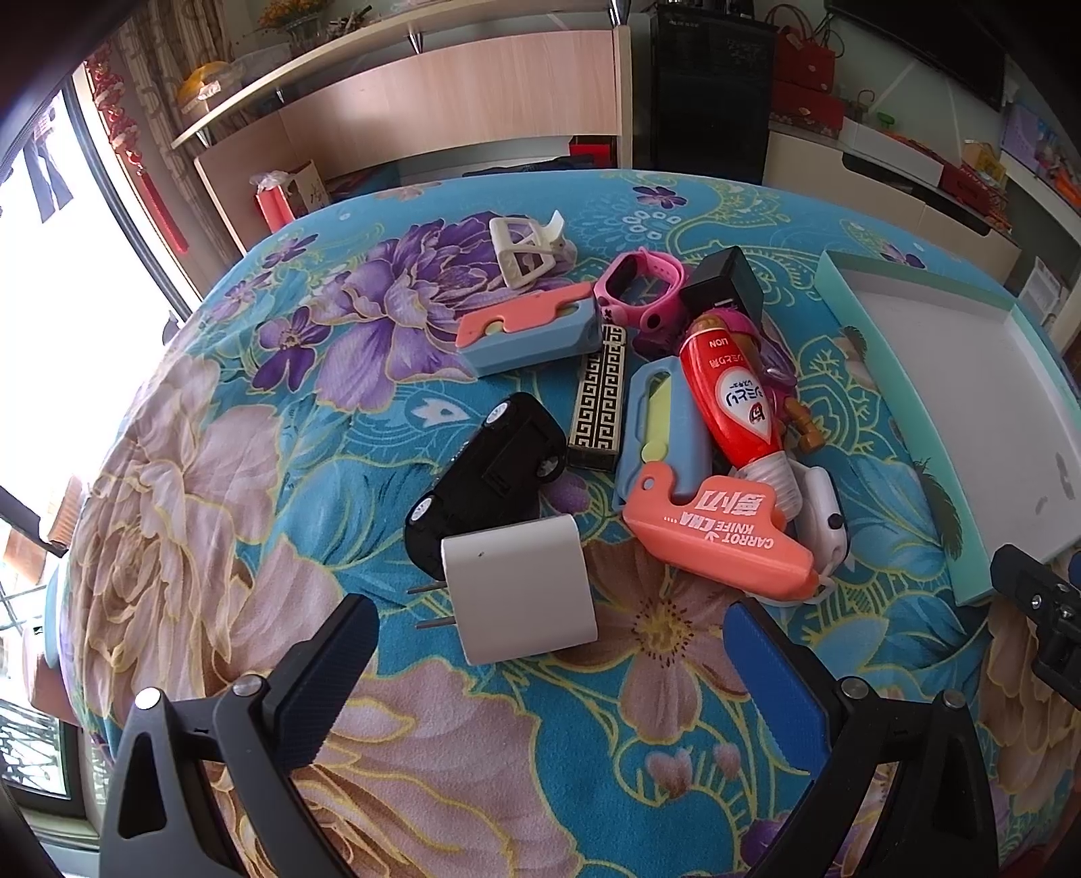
(1) If the white charger started tipping sideways toward the red bottle located at [734, 399], which side of the white charger, right or left as the camera sees it, would need a brace?
Solution: Right
(2) Which of the white clip or the black toy car leaves more empty space between itself and the top of the image?
Solution: The black toy car
(3) With view-space z negative in front of the camera, would the red bottle located at [734, 399] or the white clip have a z of greater magnitude? Answer the red bottle located at [734, 399] or the white clip.
Solution: The white clip
